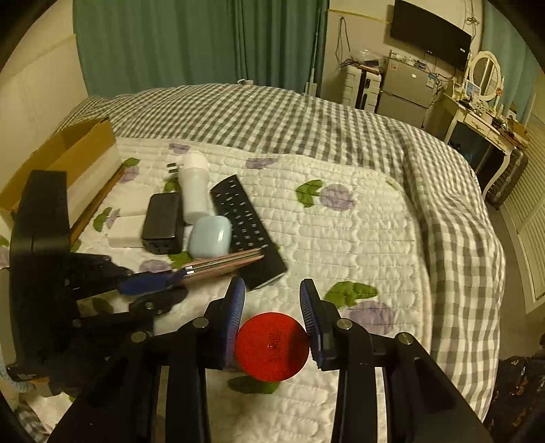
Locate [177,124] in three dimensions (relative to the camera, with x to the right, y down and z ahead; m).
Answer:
(-0.178, -0.195, 0.331)

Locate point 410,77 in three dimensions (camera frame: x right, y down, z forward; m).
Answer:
(0.978, -1.068, 0.953)

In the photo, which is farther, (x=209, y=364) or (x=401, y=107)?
(x=401, y=107)

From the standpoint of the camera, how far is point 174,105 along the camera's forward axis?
1.200ft

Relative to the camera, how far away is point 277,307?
7.00 inches

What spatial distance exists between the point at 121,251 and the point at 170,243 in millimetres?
77

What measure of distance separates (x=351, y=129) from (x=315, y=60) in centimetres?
181.5

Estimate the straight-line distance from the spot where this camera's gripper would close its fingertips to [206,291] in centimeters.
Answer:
8.9

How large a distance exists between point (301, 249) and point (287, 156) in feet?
0.447

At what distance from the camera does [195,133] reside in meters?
0.311

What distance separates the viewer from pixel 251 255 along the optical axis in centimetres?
18.4

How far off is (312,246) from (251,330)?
133mm

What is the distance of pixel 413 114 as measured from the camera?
1162 mm

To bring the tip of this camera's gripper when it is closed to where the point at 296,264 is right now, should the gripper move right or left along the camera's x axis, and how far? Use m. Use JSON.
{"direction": "right", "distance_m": 0.022}

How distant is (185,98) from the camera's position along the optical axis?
38.2cm

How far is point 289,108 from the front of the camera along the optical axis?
0.349 m

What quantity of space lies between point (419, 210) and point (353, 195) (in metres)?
0.084

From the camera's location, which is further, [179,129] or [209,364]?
[179,129]

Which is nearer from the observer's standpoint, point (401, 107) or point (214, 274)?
point (214, 274)

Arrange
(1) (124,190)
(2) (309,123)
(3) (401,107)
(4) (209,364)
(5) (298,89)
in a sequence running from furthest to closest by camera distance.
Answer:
(5) (298,89)
(3) (401,107)
(2) (309,123)
(1) (124,190)
(4) (209,364)

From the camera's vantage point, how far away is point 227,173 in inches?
10.75

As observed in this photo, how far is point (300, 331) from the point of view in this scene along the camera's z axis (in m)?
0.092

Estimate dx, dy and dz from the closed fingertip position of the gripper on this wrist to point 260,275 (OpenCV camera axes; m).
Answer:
(-0.012, 0.006, 0.060)

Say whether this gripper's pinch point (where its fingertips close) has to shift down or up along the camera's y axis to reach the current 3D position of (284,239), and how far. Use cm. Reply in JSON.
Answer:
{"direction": "up", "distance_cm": 2.5}

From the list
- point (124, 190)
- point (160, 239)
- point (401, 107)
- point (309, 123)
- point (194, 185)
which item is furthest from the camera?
point (401, 107)

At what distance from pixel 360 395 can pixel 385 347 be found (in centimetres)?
3.1

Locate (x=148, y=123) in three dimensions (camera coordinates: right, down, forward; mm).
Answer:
(-260, -219, 345)
